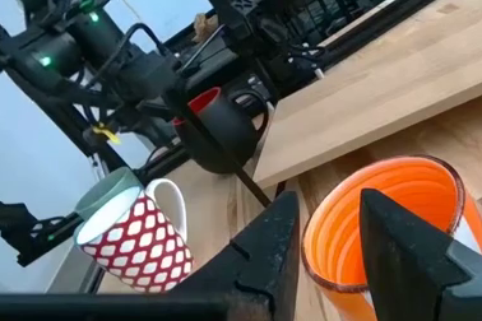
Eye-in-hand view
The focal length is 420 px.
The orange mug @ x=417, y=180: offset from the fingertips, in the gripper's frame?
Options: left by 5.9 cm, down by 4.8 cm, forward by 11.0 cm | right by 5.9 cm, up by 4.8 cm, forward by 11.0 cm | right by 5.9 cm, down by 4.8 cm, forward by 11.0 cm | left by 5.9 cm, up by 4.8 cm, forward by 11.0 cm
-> right by 5.9 cm, down by 4.8 cm, forward by 11.0 cm
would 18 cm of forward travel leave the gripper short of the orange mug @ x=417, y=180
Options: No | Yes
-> No
